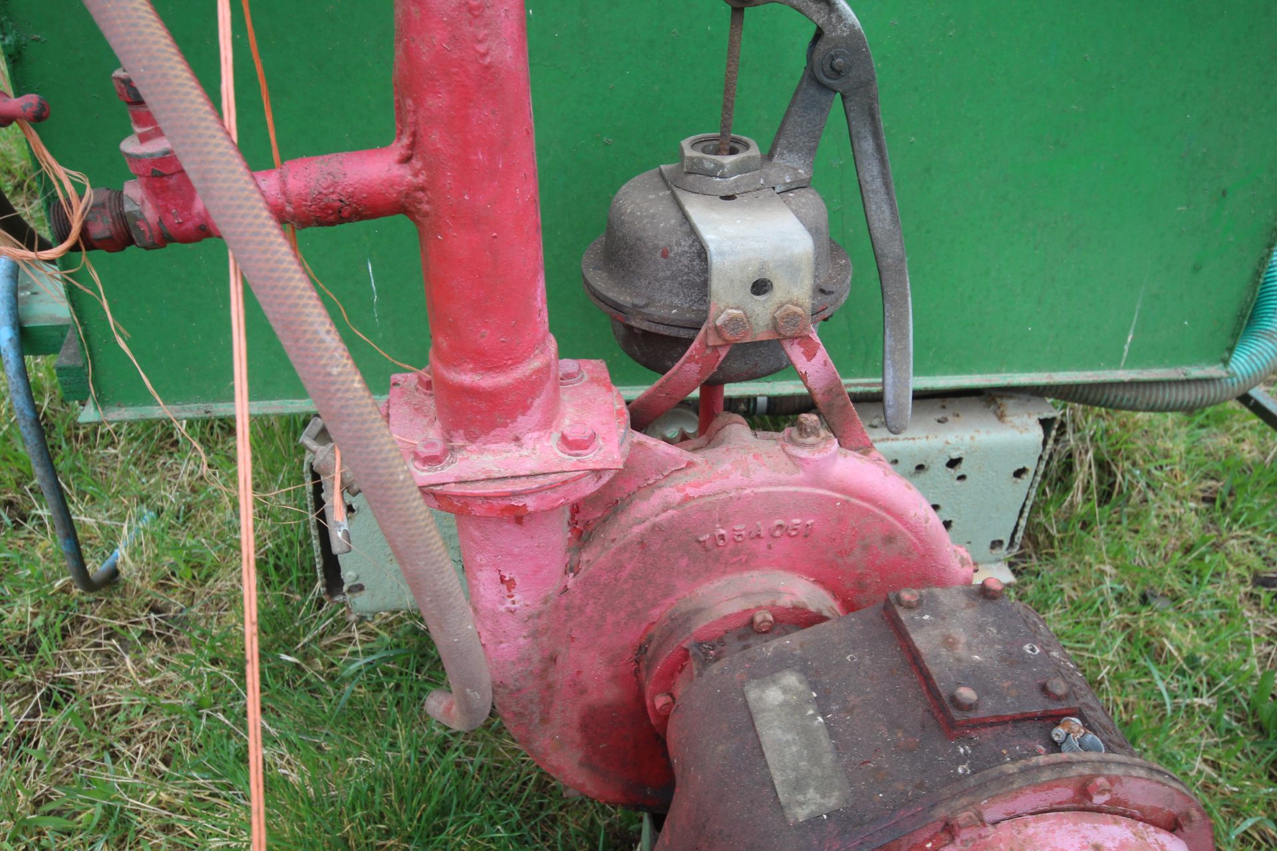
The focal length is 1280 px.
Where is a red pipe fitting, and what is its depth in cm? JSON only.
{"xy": [188, 215], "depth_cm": 100.5}
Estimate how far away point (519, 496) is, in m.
1.121
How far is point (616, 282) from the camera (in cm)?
129.7
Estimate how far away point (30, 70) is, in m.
1.403
